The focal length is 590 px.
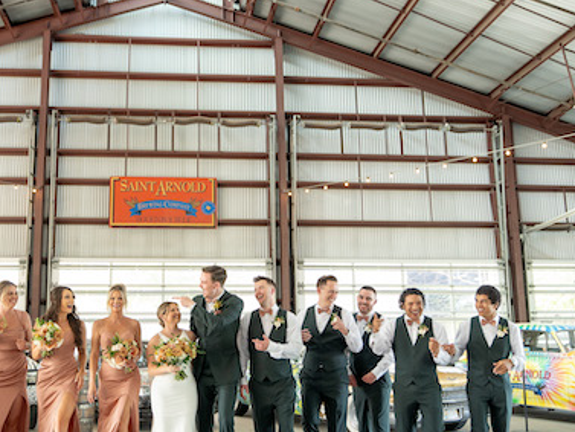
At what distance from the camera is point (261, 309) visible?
4858mm

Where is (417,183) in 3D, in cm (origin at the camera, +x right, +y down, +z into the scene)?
(339, -83, 1647)

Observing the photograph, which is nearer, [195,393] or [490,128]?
[195,393]

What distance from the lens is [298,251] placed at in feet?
50.7

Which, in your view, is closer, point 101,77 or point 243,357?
point 243,357

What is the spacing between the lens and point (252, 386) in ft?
15.7

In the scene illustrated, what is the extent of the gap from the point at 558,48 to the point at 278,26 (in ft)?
22.6

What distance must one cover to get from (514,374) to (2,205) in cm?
1196

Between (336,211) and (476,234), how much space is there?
3.82m

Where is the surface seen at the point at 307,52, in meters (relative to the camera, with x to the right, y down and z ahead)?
(0.49, -4.52, 16.92)

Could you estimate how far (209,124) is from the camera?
15668mm

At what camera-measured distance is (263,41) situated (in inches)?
650

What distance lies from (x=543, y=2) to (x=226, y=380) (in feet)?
37.4

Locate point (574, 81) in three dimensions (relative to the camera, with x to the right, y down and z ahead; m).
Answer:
(6.88, -3.23, 15.64)

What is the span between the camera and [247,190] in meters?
15.6

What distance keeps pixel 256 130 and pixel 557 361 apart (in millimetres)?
9211

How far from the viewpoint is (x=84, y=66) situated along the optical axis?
1553cm

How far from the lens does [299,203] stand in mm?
15791

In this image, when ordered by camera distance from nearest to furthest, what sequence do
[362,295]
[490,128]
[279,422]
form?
[279,422], [362,295], [490,128]

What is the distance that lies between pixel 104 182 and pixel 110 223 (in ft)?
3.66

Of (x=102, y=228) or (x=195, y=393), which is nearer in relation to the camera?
(x=195, y=393)

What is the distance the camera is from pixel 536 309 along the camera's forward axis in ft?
54.2

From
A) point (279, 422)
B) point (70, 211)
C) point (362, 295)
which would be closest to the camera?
point (279, 422)
